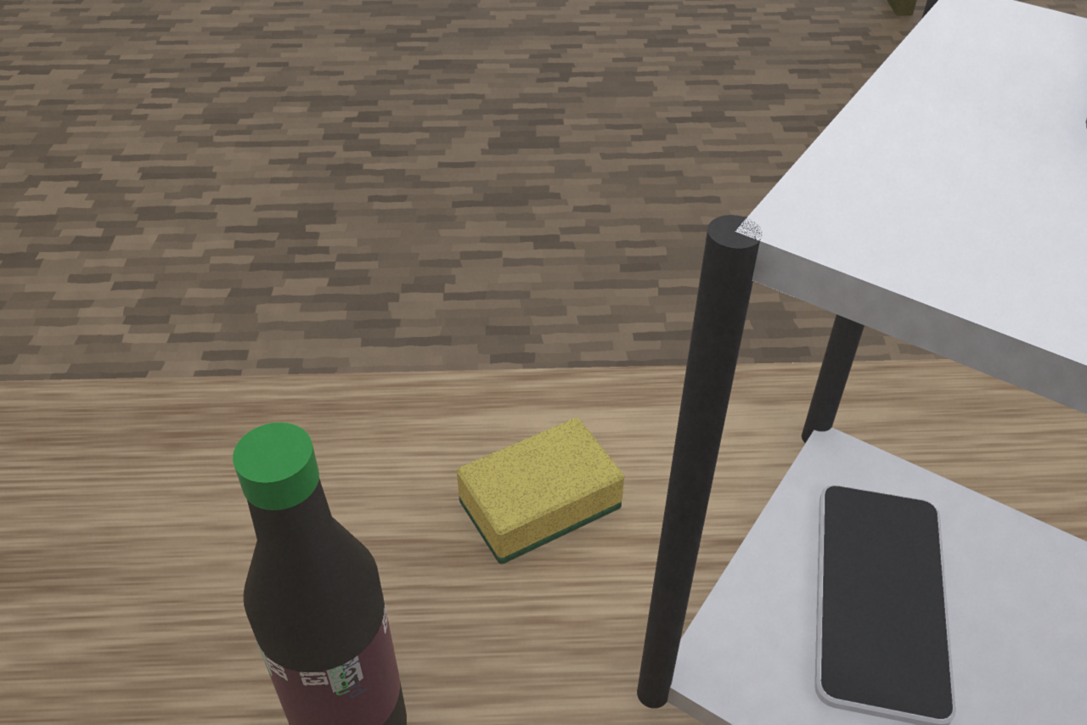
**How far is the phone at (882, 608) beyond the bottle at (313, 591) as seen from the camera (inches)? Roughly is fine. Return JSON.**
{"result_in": 6}

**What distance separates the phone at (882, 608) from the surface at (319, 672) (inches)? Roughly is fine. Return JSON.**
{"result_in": 13}

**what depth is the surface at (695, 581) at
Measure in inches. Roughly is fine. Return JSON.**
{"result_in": 24}

